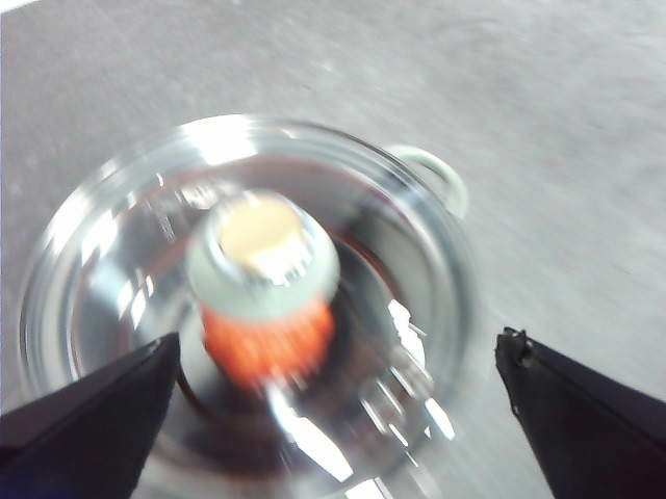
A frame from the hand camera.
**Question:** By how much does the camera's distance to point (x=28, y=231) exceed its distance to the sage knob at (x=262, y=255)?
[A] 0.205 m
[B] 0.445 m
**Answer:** A

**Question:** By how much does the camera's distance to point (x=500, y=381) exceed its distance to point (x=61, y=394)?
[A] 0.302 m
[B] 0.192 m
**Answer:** A

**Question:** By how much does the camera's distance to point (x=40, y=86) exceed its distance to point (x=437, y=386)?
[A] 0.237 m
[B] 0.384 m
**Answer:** A

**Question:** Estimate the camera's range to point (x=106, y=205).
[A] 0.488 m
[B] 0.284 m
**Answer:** B

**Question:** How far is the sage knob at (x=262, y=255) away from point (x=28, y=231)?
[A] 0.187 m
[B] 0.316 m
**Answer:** B

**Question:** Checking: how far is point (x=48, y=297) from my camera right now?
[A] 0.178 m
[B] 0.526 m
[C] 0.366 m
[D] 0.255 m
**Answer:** D

